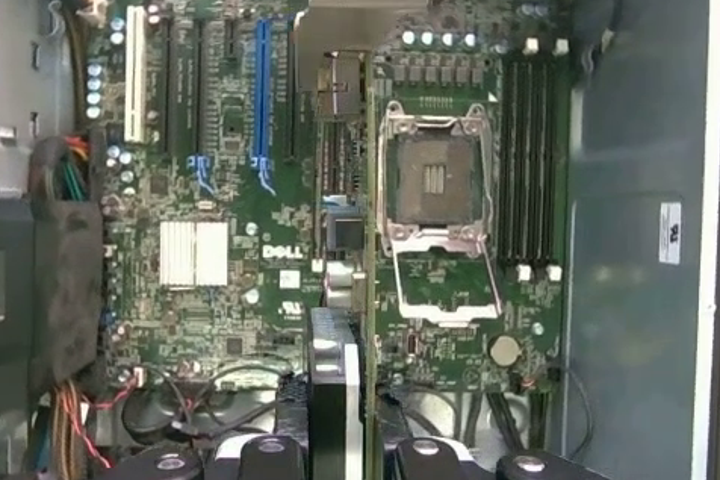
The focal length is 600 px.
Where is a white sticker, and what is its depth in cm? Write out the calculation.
Position in the image: (669, 220)
Edge pixels: (669, 264), (671, 202)
Apparent size = √((671 − 669)² + (264 − 202)²) = 62 px
Physical size ≈ 3.1 cm
Distance from the camera = focal length × physical size ÷ apparent size = 600 × 3.1 ÷ 62 = 30.0 cm
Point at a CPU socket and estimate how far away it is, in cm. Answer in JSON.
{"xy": [434, 205], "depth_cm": 39.7}
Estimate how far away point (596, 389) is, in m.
0.36
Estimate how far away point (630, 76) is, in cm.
33.4
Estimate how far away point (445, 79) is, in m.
0.39
